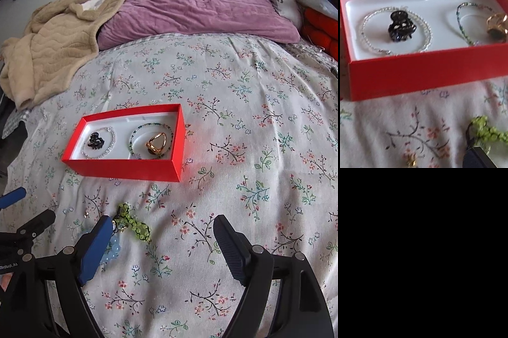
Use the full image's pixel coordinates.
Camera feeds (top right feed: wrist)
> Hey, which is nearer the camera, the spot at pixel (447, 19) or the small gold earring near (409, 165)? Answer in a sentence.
Of the spot at pixel (447, 19) and the small gold earring near (409, 165), nearest the camera position is the small gold earring near (409, 165).
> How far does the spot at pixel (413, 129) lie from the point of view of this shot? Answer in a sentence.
The distance from the camera to the spot at pixel (413, 129) is 20.0cm.
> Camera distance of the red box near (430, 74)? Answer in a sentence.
The red box near (430, 74) lies at roughly 20.1cm from the camera.
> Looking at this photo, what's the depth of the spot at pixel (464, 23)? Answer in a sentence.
Along the camera's viewing axis, the spot at pixel (464, 23) is 23.5cm out.
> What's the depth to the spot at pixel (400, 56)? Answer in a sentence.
The range from the camera to the spot at pixel (400, 56) is 16.7cm.
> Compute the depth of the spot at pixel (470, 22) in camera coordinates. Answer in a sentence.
The depth of the spot at pixel (470, 22) is 23.9cm.
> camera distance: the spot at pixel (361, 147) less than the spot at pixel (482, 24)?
Yes
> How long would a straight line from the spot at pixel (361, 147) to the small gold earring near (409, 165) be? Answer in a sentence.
The distance of the spot at pixel (361, 147) from the small gold earring near (409, 165) is about 4.3cm.
